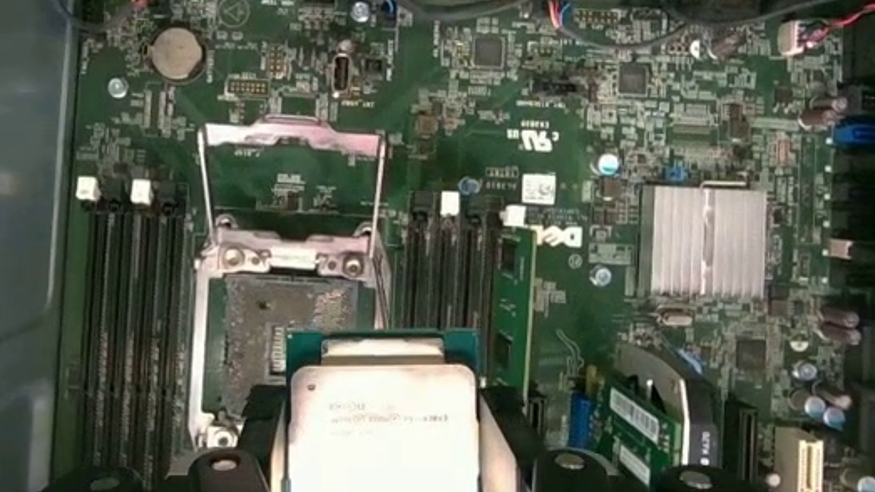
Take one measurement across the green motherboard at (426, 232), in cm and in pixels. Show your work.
Real size ≈ 29.9 cm
Opposite edges: (67, 232), (825, 232)
Size in the image = 825 − 67 = 758 px
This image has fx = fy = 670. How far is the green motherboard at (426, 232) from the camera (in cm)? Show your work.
Depth = focal length × real size ÷ size in the image = 670 × 29.9 ÷ 758 = 26.4 cm
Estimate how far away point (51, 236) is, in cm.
25.3
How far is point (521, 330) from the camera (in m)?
0.23
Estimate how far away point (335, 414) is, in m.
0.15
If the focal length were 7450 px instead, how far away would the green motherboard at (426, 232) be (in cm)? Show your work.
Depth = focal length × real size ÷ size in the image = 7450 × 29.9 ÷ 758 = 293.9 cm
